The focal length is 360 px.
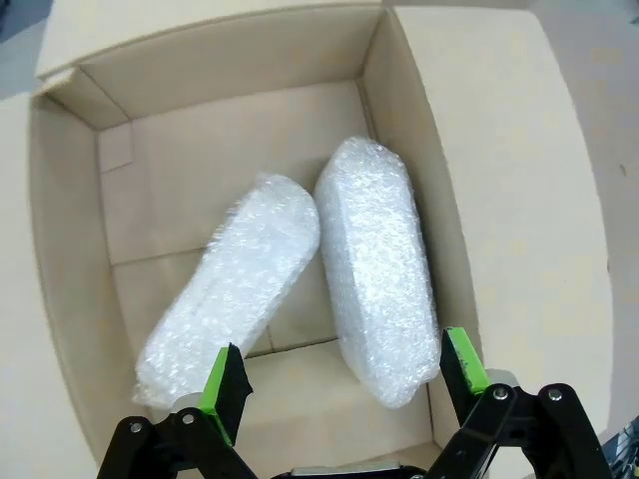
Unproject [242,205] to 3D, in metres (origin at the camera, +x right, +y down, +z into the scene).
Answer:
(-0.046, -0.023, 0.211)

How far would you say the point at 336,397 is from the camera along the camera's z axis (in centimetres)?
28.6

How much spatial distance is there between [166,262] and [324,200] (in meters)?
0.143

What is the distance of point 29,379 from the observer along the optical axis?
163 mm

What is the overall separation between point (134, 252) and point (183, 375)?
12.4cm

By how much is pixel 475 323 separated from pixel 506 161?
0.100 metres

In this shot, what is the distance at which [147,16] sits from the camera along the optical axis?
181 mm

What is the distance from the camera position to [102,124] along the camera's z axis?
261mm

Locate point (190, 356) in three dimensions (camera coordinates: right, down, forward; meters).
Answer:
(-0.078, 0.069, 0.204)

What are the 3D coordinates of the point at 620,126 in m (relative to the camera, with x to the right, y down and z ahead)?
(0.396, -0.155, 0.336)

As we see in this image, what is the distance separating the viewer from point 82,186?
24.1cm

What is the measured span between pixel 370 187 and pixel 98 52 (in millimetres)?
197

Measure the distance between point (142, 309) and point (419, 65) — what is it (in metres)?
0.276

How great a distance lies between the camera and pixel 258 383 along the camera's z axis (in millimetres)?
281

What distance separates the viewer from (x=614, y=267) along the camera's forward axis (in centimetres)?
32.7

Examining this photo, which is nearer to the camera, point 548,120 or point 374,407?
point 548,120

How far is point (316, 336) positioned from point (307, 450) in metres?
0.106

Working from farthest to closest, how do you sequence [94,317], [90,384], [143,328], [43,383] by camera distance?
[143,328], [94,317], [90,384], [43,383]

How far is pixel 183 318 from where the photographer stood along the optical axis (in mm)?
203

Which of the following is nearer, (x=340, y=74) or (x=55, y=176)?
(x=55, y=176)

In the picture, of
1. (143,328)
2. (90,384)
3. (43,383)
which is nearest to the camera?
(43,383)

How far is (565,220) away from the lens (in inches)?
7.82

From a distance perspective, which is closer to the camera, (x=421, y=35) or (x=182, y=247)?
(x=421, y=35)
